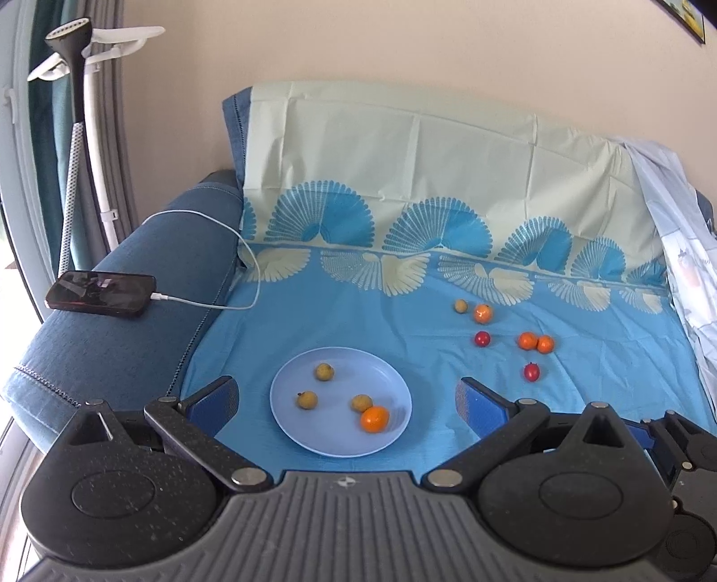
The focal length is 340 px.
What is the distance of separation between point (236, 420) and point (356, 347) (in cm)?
23.4

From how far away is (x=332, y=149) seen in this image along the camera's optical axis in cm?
70.1

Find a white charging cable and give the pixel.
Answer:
[258, 273]

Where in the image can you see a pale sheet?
[686, 251]

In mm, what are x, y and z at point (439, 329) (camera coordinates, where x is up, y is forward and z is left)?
(-55, 613, -168)

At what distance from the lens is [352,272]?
733 mm

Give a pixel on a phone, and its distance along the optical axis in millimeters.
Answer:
(102, 293), 340 millimeters

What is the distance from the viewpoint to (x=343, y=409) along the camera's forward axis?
1.475 ft

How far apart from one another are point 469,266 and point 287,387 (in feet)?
1.737

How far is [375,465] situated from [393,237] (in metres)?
0.546

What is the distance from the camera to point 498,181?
28.99 inches

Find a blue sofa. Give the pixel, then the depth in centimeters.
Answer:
(135,331), 34.1 centimeters

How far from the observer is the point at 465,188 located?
29.38 inches

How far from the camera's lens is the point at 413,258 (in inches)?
30.26

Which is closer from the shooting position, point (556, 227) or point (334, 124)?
point (334, 124)

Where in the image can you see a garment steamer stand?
(81, 90)

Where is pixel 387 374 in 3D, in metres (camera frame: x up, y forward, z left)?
(-0.112, 0.496, -0.056)

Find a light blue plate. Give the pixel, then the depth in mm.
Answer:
(287, 417), 420 mm

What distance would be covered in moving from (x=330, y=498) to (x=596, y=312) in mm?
910

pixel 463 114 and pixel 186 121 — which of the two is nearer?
pixel 463 114

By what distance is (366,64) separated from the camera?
2.304 feet

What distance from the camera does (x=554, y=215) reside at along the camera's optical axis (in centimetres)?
72.7

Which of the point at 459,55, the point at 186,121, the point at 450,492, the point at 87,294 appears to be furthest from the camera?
the point at 186,121
